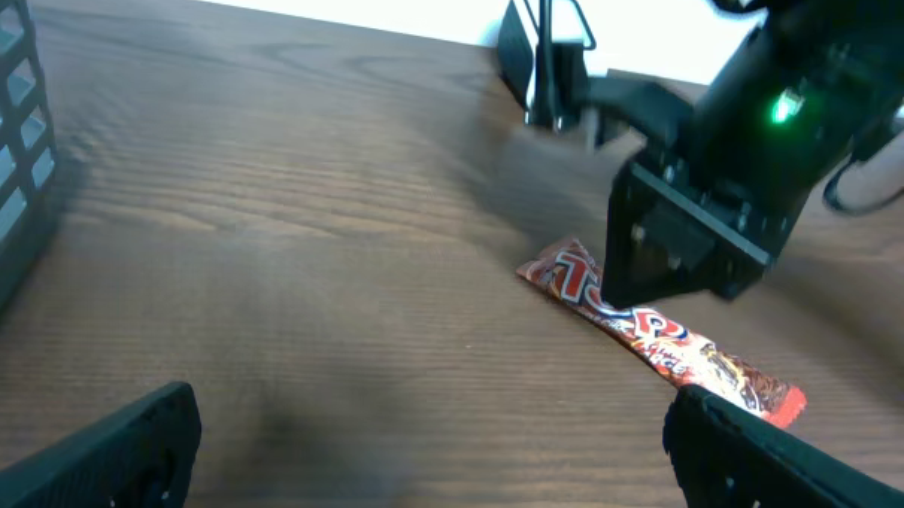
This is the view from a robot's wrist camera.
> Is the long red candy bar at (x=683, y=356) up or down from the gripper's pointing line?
You'd move down.
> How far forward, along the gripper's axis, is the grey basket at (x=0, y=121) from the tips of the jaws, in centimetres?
Something like 12.4 cm.
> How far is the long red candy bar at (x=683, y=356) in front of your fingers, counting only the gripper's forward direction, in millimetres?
Approx. 163 mm.
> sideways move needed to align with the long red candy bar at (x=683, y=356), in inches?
My estimate is 6.1 in to the right.
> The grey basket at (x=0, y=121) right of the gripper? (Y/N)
N
